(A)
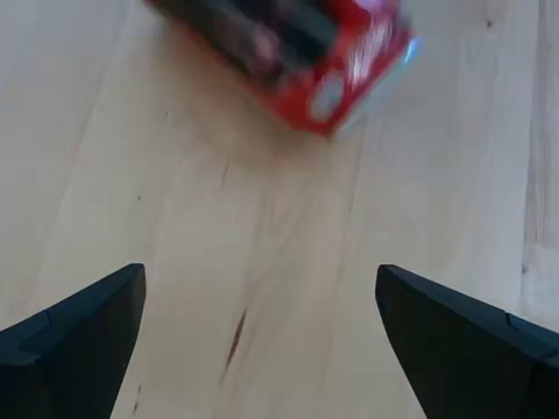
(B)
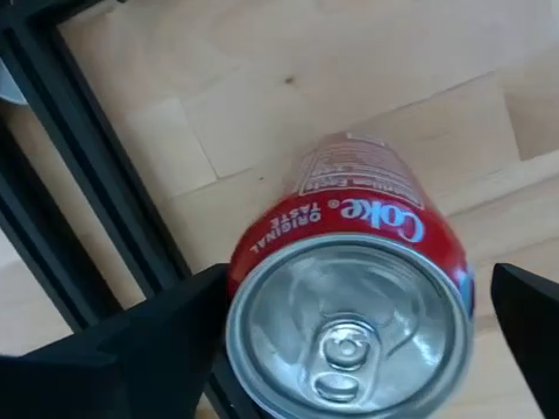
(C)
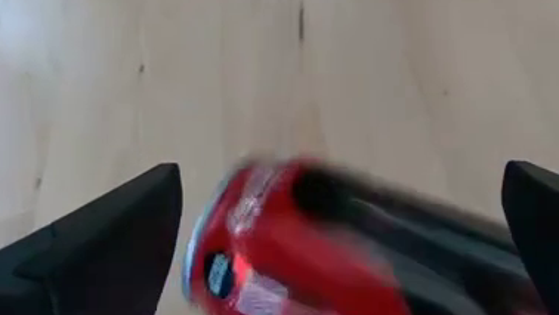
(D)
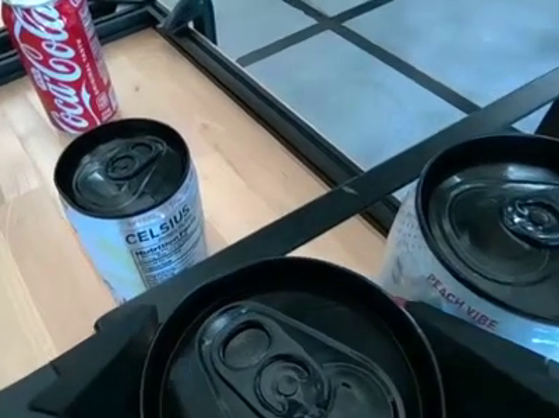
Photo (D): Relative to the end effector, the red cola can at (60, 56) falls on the left.
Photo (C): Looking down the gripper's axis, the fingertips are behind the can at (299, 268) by 0.4 inches.
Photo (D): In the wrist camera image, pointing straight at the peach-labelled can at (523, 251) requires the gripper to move up.
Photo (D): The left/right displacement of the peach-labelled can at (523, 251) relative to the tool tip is 2.0 inches right.
